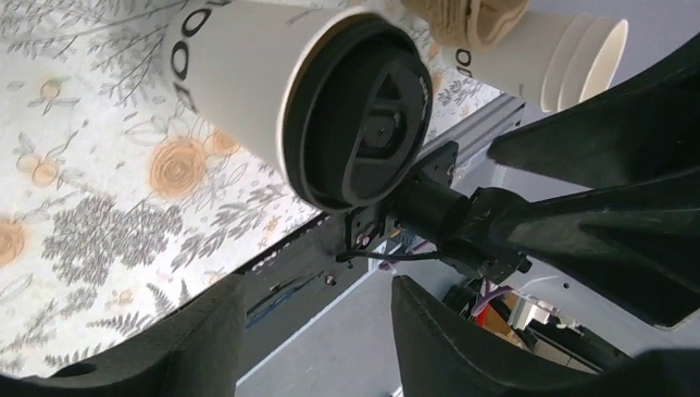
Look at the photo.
### More than 12 cm between the camera and point (103, 143)? Return JSON.
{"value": true}

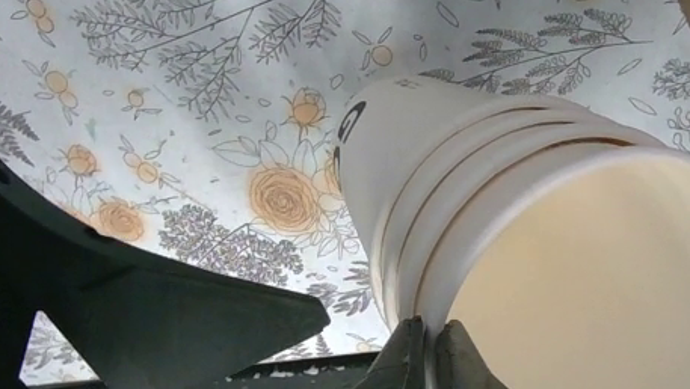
### More than 41 cm between the camera and point (138, 303)? Return JSON.
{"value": false}

